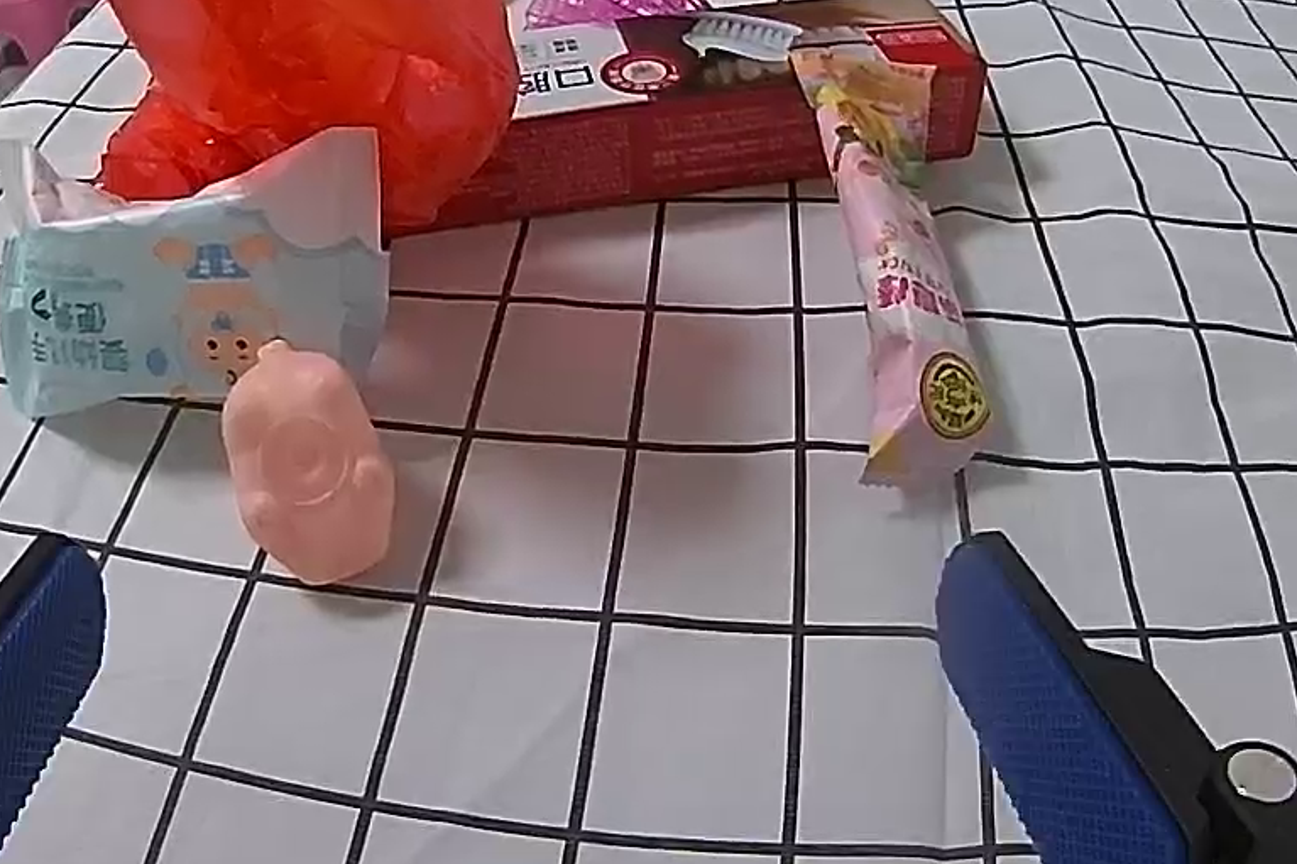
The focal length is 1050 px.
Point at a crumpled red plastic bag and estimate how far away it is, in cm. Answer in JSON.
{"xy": [315, 9], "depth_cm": 19.5}
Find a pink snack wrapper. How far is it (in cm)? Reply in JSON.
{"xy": [907, 296], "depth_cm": 22.3}
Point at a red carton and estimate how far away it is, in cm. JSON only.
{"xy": [721, 127], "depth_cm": 29.2}
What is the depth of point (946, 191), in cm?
30.0
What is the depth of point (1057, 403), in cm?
23.3
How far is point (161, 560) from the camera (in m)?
0.225
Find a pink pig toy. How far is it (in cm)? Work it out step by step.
Pixel: (315, 465)
Endpoints: (256, 362), (359, 579)
Size in pixels = √((359 - 256)² + (579 - 362)²) = 240 px
Physical size ≈ 5.0 cm
Distance from the camera = focal length × physical size / size in pixels = 1050 × 5.0 / 240 = 21.9 cm
